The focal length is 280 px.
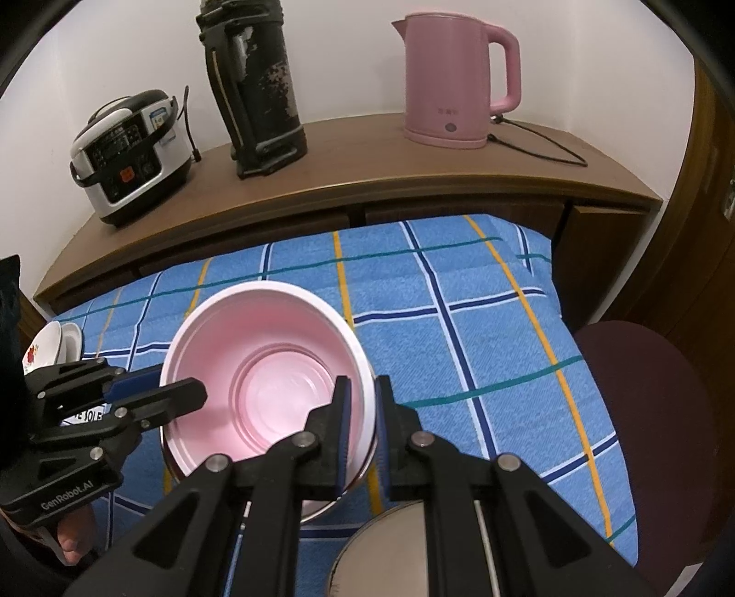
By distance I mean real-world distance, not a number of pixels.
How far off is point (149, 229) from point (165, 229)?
0.044m

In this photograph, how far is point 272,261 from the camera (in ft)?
0.954

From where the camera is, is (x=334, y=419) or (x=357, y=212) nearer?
(x=334, y=419)

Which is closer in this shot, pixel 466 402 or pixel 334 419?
pixel 334 419

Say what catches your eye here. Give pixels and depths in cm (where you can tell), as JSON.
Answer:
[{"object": "pink kettle", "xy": [449, 78]}, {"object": "pink bowl", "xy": [262, 368], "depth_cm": 17.2}, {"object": "dark stool", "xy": [642, 413]}, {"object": "steel-sided bowl", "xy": [381, 547], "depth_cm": 9.7}]

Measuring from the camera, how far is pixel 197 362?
0.480 ft

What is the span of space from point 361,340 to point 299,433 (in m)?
0.142

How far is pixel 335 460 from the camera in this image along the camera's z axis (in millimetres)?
72

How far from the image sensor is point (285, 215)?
1.032 ft

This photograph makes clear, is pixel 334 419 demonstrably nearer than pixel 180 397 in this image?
Yes

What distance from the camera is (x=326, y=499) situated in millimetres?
66

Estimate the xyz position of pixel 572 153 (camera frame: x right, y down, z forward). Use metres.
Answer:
(0.451, -0.340, 0.389)

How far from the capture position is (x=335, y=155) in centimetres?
36.4

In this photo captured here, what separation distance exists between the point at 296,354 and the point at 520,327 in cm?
18.3

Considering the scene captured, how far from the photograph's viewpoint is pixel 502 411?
173 mm

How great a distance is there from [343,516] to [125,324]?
0.320 meters

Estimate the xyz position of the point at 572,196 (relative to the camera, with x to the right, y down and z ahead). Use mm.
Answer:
(338, -187, 320)

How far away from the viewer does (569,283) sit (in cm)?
47.5
